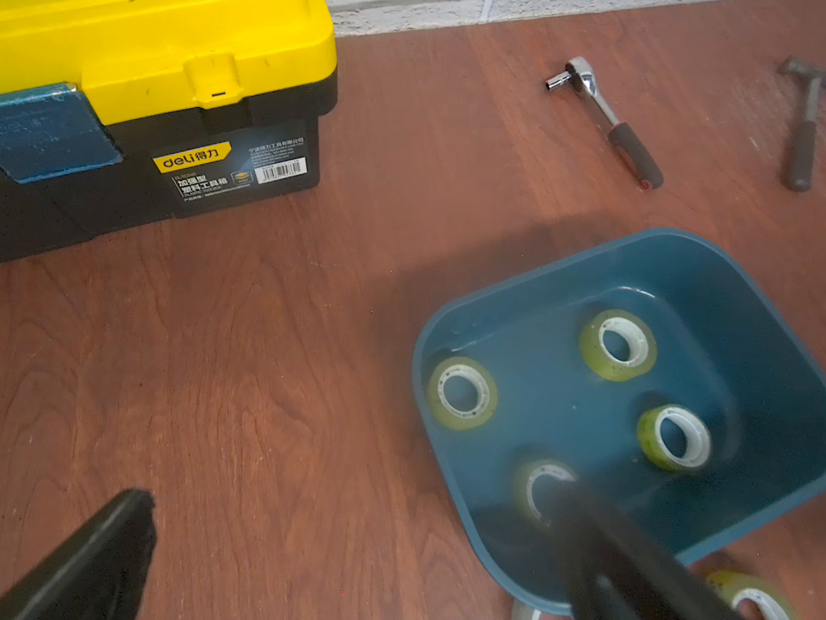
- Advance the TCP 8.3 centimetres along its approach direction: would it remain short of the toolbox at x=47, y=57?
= yes
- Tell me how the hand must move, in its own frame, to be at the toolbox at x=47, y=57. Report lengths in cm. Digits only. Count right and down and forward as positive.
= (-16.3, -7.4, 18.2)
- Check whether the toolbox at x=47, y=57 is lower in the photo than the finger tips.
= no
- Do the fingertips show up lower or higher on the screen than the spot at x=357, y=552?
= higher
